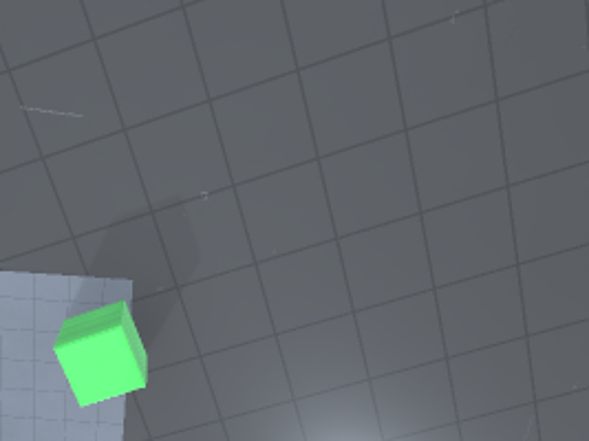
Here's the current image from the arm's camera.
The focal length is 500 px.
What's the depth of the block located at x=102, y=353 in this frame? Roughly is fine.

17 centimeters.

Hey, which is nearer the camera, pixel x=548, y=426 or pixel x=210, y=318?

Pixel x=210, y=318.

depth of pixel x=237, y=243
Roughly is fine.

20 centimeters.

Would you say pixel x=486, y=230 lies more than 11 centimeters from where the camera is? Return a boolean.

True

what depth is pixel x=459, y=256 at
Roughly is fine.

23 centimeters.

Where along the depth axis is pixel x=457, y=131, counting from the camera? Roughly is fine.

22 centimeters.

